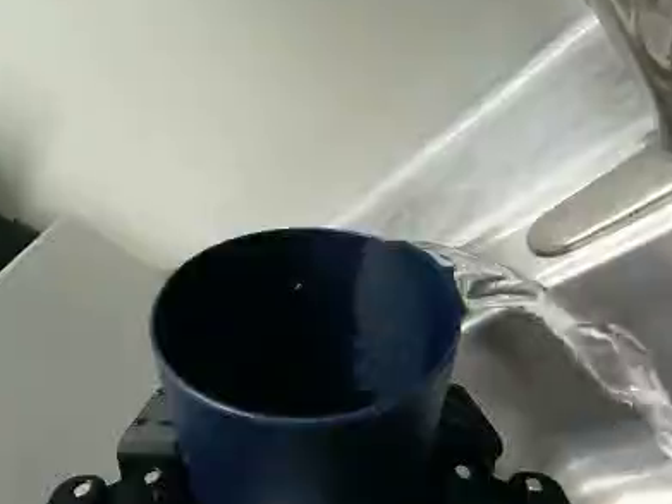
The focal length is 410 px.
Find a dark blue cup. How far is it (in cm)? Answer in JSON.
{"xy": [306, 341], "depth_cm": 16.5}
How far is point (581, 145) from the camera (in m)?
0.348
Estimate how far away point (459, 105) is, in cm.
37.4
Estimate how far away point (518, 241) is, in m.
0.355
